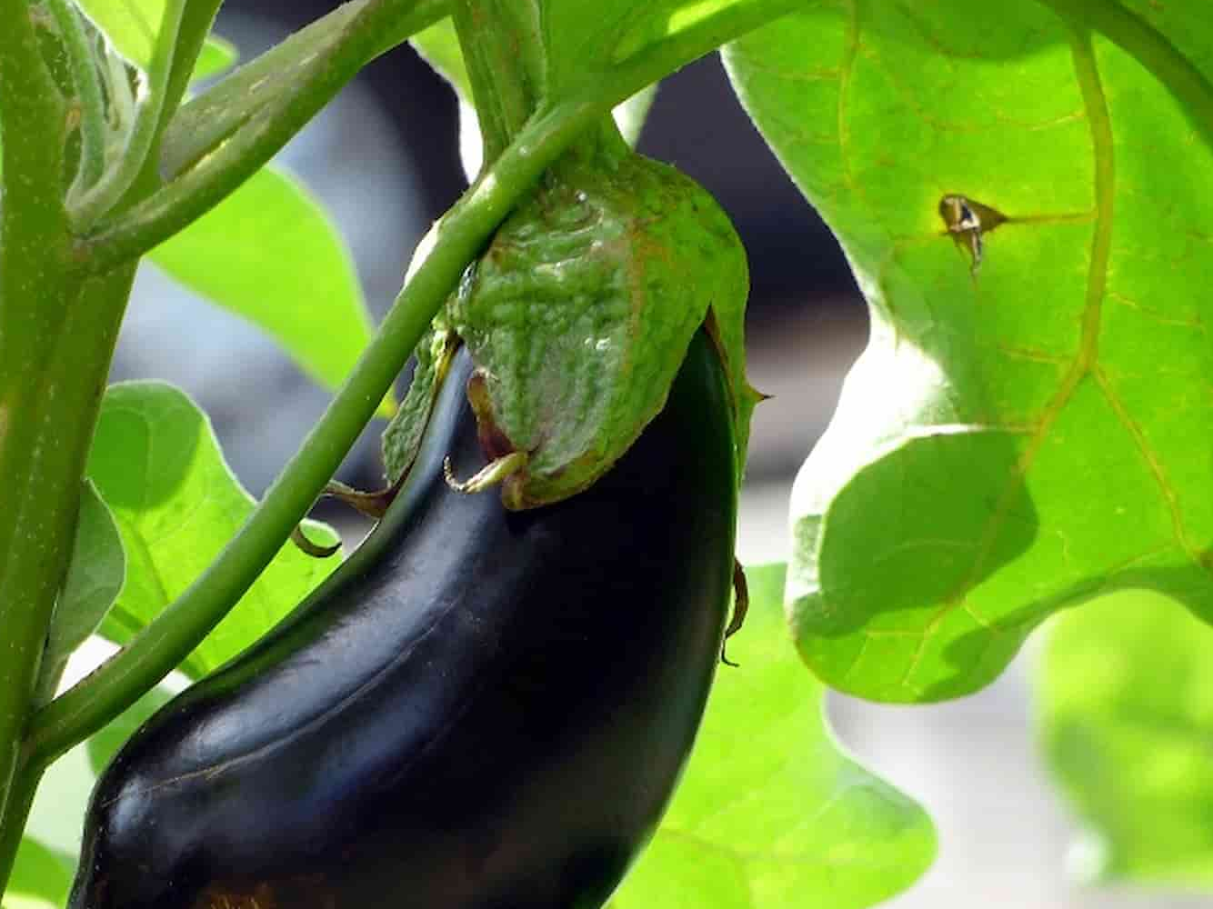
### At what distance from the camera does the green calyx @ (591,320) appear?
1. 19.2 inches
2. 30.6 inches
1

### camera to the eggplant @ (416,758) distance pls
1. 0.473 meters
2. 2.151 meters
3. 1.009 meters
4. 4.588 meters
1

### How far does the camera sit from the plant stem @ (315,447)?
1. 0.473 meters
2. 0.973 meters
1

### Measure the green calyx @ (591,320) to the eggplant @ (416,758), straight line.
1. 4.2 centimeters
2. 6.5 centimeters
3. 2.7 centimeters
2

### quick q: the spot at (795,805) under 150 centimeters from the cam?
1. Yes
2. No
1

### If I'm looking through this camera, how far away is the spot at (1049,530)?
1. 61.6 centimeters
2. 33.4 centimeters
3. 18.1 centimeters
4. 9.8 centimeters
1

